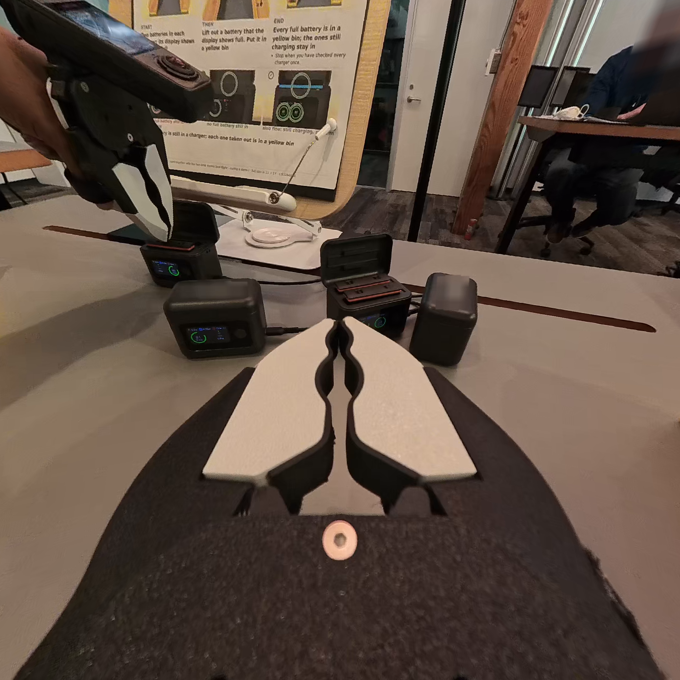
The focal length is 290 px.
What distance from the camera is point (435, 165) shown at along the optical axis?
335.1 centimetres

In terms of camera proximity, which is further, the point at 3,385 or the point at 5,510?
the point at 3,385

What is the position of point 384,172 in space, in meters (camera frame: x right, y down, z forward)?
(0.561, -2.098, 3.570)

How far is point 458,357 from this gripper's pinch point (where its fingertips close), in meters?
0.156

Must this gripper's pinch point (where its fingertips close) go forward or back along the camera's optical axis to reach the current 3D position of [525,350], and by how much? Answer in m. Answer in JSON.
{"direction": "forward", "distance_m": 0.147}

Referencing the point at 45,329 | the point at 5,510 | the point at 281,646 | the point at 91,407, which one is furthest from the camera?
the point at 45,329

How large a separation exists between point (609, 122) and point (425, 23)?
104.43 inches

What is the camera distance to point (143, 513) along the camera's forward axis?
5.7cm

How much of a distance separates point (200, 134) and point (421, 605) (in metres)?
0.435

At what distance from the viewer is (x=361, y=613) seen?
0.136 feet

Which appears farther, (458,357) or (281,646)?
(458,357)

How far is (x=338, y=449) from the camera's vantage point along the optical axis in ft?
0.660

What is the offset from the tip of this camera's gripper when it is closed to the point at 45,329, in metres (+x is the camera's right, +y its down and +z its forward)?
(-0.298, -0.002, 0.145)

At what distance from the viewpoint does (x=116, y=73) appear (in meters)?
0.194

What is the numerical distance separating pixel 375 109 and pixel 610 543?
4.164 meters

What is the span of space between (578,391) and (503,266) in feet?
0.826

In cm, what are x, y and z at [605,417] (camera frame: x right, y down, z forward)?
(21.3, 6.2, 22.9)

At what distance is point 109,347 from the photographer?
0.893 ft

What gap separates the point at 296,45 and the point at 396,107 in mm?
3687

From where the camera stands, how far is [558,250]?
228.4 cm

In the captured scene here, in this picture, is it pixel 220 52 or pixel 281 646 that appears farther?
pixel 220 52

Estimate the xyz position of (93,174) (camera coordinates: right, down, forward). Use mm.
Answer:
(-202, -136, 233)

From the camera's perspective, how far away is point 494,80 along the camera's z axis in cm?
191.1

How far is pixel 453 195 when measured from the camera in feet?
11.530

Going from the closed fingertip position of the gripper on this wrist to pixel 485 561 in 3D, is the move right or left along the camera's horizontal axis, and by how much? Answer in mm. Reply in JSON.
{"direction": "right", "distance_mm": 24}

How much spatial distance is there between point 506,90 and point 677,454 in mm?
2546

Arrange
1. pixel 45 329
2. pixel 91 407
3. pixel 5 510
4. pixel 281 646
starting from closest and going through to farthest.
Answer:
pixel 281 646
pixel 5 510
pixel 91 407
pixel 45 329
